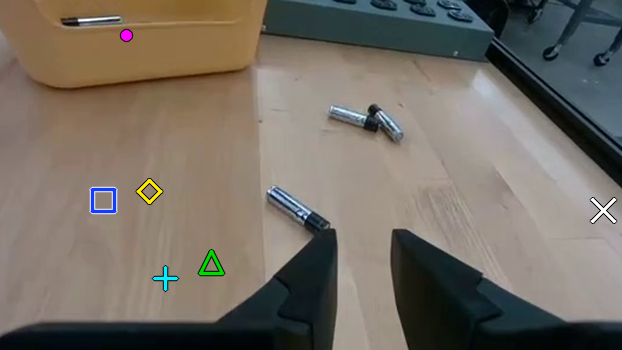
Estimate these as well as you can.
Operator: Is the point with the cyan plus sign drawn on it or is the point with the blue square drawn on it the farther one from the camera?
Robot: The point with the blue square drawn on it.
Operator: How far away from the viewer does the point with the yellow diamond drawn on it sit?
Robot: ~9.0 inches.
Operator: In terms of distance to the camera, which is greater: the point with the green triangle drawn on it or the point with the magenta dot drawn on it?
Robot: The point with the magenta dot drawn on it.
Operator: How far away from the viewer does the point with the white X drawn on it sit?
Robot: ~11.1 inches.
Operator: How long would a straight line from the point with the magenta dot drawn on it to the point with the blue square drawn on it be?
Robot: ~5.1 inches.
